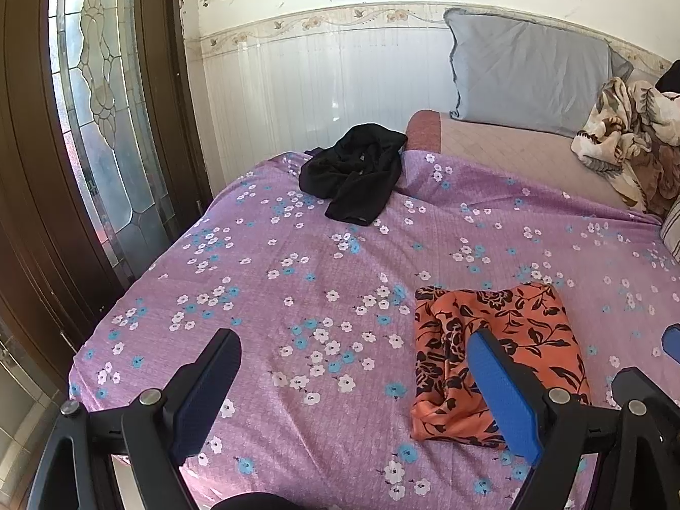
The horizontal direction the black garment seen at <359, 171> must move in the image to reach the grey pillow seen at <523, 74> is right.
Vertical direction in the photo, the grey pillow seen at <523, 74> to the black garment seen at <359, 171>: down.
